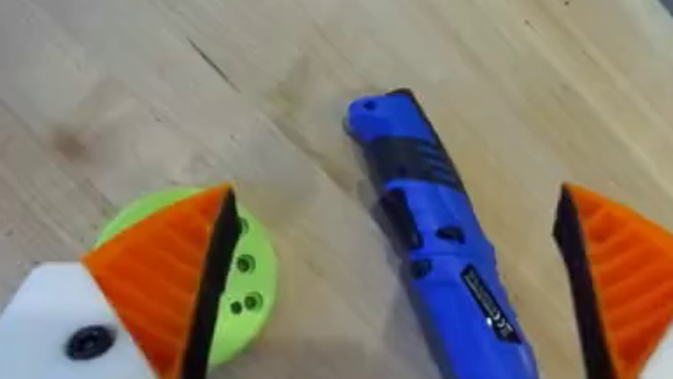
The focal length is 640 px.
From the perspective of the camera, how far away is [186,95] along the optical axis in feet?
1.17

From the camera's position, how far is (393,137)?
353mm

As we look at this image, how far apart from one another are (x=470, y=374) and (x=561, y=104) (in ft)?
0.70

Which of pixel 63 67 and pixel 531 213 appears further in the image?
pixel 531 213

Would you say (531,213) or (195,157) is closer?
(195,157)

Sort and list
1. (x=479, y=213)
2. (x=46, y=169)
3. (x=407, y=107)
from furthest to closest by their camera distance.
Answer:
(x=479, y=213) → (x=407, y=107) → (x=46, y=169)

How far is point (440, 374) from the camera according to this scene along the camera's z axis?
37.5 centimetres

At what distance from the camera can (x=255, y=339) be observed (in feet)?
1.13

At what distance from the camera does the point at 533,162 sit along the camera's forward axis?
42.8cm

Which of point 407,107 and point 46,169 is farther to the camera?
point 407,107

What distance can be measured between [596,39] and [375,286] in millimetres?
263

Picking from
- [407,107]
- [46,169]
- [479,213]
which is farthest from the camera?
[479,213]

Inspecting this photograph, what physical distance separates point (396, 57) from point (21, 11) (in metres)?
0.21

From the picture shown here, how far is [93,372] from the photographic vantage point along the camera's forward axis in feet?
0.38

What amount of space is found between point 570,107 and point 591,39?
0.06 m

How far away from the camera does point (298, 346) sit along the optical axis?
0.35 metres

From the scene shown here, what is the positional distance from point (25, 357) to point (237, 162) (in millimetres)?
245

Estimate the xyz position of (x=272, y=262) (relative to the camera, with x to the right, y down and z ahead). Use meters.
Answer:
(-0.032, 0.037, 0.334)

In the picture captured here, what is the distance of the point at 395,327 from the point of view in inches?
14.63

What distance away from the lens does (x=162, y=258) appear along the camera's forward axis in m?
0.15

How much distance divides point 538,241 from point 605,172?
0.268 feet

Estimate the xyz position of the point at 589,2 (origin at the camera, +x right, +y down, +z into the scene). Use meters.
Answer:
(0.196, -0.145, 0.476)

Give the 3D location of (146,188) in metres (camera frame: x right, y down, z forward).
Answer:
(-0.097, -0.001, 0.340)
